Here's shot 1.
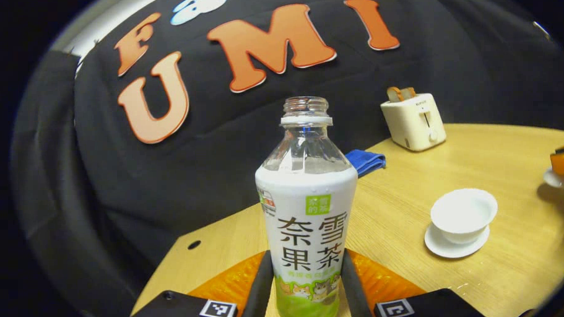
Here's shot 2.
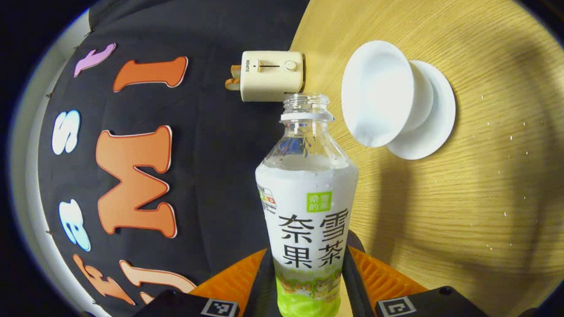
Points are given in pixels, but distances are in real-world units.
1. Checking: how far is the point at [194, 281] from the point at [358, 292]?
Approx. 64.3 centimeters.
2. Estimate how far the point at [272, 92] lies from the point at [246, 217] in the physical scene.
Approx. 41.4 centimeters.
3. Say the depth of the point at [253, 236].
Approx. 56.2 centimeters.
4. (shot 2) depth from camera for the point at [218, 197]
Approx. 56.7 centimeters.
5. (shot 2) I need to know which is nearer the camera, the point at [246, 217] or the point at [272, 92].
The point at [272, 92].
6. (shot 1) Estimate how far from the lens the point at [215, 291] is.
Approx. 7.9 centimeters.
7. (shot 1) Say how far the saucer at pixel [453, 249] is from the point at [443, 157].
Approx. 34.8 centimeters.
